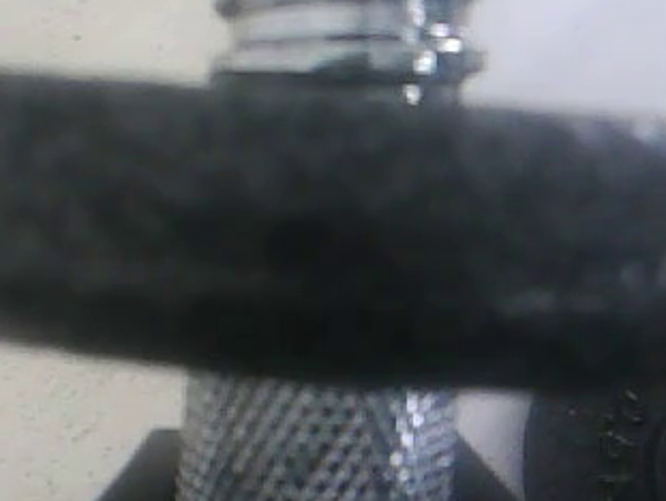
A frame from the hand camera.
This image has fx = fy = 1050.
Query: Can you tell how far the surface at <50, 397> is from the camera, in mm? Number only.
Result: 226
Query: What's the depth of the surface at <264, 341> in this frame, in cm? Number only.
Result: 6.8
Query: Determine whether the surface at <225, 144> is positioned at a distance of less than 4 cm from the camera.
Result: no
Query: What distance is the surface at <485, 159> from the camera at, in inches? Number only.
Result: 2.7
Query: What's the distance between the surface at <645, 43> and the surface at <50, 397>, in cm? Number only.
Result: 19.0
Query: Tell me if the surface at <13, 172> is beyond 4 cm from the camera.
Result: yes
